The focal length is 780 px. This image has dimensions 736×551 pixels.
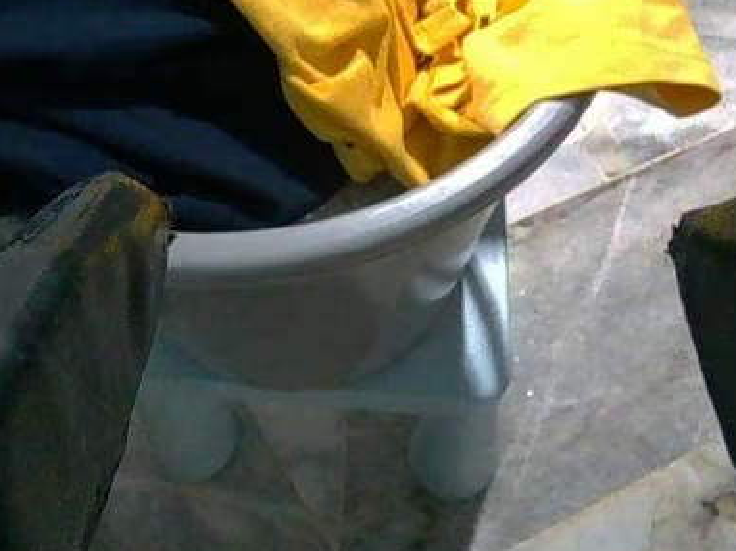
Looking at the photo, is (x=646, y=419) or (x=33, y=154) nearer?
(x=33, y=154)

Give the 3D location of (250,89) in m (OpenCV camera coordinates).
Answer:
(-0.046, -0.072, 0.295)

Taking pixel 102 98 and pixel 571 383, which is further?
pixel 571 383

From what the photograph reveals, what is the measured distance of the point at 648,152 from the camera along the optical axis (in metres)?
0.95

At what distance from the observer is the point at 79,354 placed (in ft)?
0.24

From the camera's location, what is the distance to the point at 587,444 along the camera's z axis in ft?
2.65

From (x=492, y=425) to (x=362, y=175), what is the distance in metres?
0.39

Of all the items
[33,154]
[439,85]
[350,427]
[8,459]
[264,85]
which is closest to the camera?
[8,459]

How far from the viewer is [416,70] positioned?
368mm

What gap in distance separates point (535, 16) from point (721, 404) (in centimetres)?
24.4

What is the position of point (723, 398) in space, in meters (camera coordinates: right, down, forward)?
(0.042, 0.014, 0.093)

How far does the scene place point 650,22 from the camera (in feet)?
0.95

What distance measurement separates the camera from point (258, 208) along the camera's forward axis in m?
0.29

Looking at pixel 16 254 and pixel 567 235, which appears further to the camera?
pixel 567 235

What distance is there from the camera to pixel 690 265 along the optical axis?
0.10 m

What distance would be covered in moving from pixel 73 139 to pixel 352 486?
59.6 cm

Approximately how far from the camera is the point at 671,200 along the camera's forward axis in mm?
920

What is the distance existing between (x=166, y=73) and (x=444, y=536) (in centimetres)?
61.1

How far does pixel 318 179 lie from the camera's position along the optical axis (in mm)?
321

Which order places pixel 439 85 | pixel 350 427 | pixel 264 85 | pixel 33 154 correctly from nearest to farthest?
1. pixel 33 154
2. pixel 264 85
3. pixel 439 85
4. pixel 350 427

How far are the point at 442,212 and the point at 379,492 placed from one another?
0.57 meters

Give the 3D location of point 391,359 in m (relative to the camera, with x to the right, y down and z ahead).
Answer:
(0.016, 0.059, 0.555)
